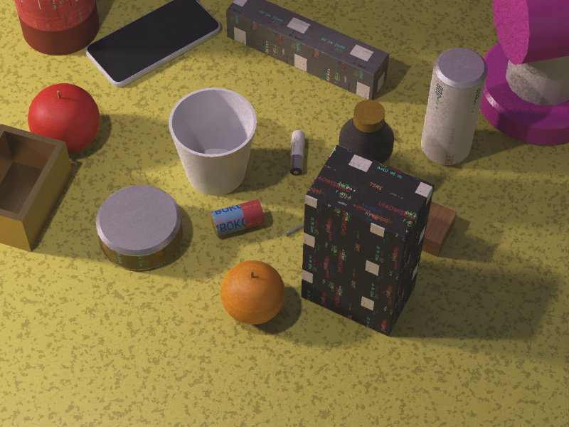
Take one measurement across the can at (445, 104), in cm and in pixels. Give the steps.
Real size ~ 5.2 cm
Opposite edges: (427, 101), (478, 111)
Apparent size = sqrt((478 - 427)**2 + (111 - 101)**2) = 52 px
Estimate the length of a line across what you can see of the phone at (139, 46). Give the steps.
Real size ~ 14.6 cm
Opposite edges: (99, 69), (206, 10)
Apparent size = sqrt((206 - 99)**2 + (69 - 10)**2) = 122 px
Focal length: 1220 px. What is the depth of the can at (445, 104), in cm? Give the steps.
Distance from the camera = focal length * real size / apparent size = 1220 * 5.2 / 52 = 122.0 cm
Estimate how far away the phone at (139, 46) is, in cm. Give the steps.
Distance from the camera = focal length * real size / apparent size = 1220 * 14.6 / 122 = 146.0 cm
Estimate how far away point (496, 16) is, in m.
1.263
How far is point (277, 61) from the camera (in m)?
1.375
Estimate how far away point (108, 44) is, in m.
1.376
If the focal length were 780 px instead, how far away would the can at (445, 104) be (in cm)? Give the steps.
Distance from the camera = focal length * real size / apparent size = 780 * 5.2 / 52 = 78.0 cm
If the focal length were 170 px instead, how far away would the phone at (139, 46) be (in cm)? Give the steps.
Distance from the camera = focal length * real size / apparent size = 170 * 14.6 / 122 = 20.3 cm
